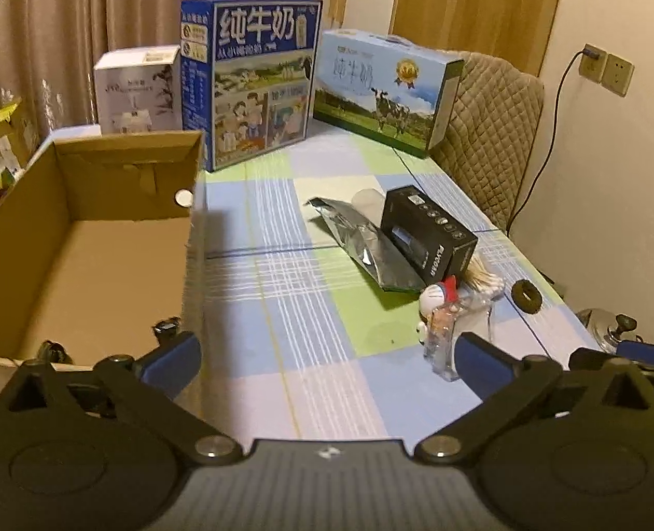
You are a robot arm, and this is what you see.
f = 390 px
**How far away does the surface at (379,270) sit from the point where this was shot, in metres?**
0.418 metres

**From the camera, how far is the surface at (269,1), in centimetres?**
48.2 centimetres

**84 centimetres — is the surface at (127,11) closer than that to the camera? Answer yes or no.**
no

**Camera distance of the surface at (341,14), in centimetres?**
100.5 centimetres

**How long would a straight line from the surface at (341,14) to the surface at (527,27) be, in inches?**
22.0 inches

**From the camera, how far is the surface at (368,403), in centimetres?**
33.9 centimetres

